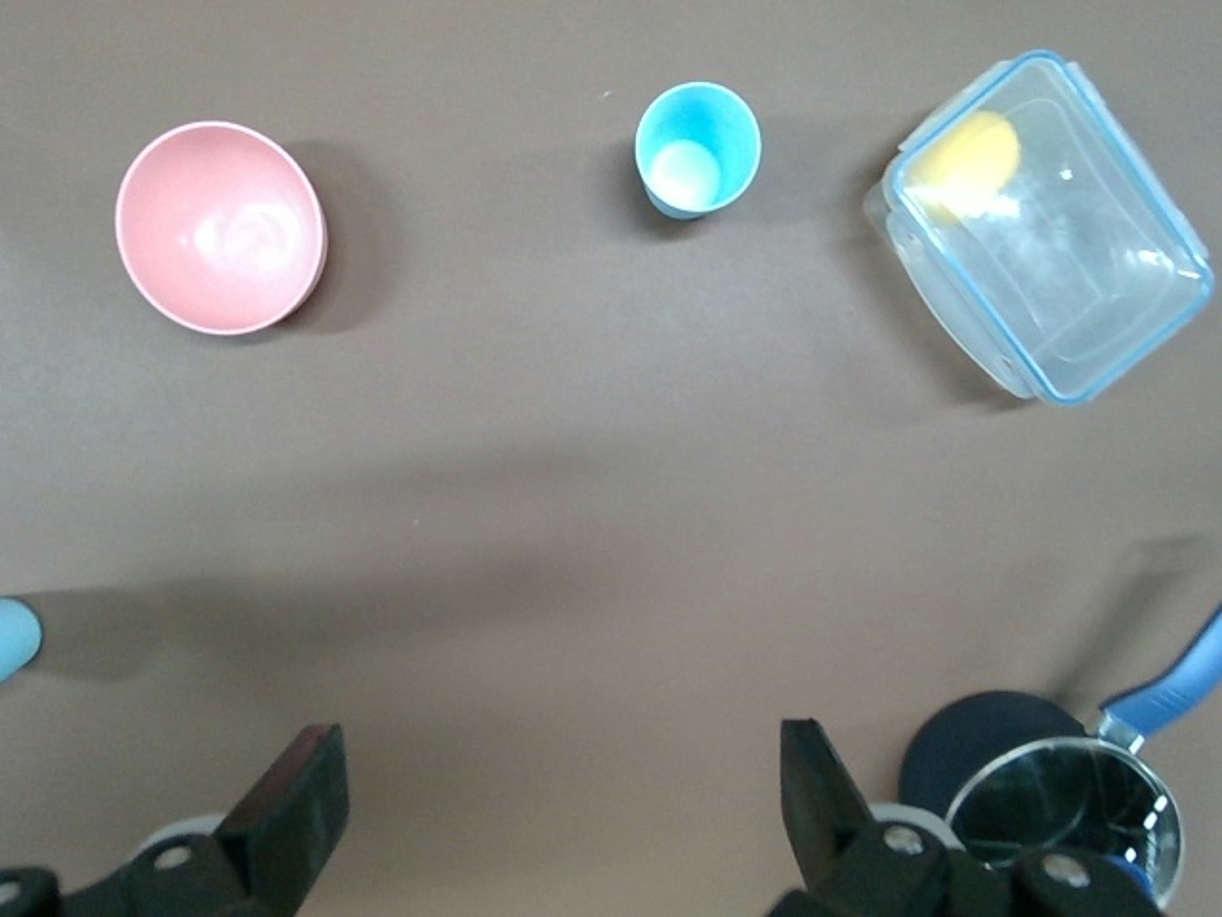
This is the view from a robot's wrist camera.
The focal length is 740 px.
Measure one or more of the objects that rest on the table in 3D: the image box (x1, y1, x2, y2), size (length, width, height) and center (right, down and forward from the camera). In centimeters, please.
clear plastic food container: [865, 52, 1214, 405]; [20.8, 15.8, 7.7]; [27.8, -14.7, 49.5] cm
pink bowl: [116, 122, 327, 334]; [13.0, 12.8, 4.6]; [-26.3, -15.6, 51.0] cm
blue cup: [636, 82, 762, 220]; [7.7, 7.5, 6.3]; [5.6, -20.3, 49.5] cm

